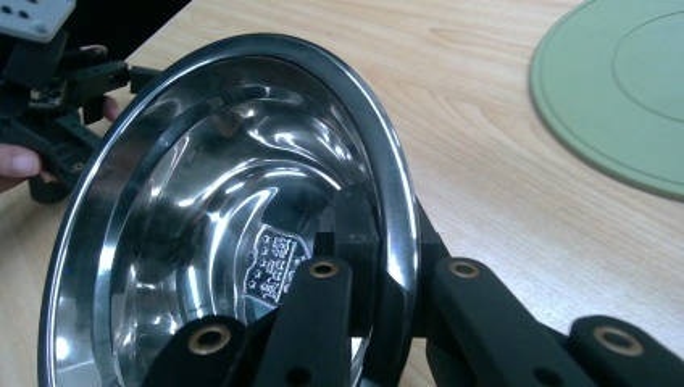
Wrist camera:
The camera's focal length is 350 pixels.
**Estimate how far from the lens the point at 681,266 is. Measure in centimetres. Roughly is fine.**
roughly 14 centimetres

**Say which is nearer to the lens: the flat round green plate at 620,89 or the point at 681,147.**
the point at 681,147

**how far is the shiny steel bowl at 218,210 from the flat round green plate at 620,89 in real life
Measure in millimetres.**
roughly 217 millimetres

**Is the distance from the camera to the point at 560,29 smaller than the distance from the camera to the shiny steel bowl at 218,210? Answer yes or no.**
no

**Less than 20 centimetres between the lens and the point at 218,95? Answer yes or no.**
yes

